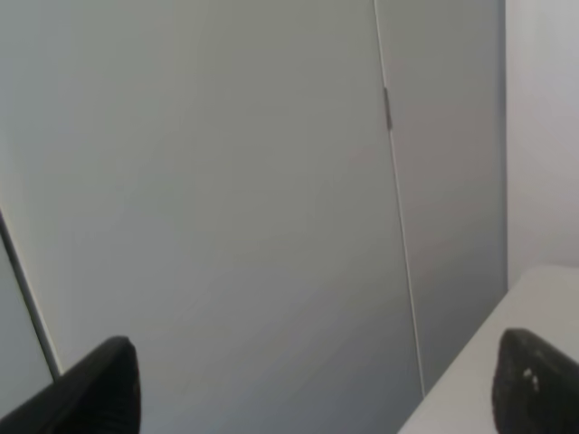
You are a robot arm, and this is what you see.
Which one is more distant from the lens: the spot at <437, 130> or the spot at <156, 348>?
the spot at <437, 130>
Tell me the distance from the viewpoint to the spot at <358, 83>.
20.2 inches
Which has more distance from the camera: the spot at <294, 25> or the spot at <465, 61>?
the spot at <465, 61>
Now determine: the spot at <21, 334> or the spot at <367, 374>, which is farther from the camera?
the spot at <367, 374>
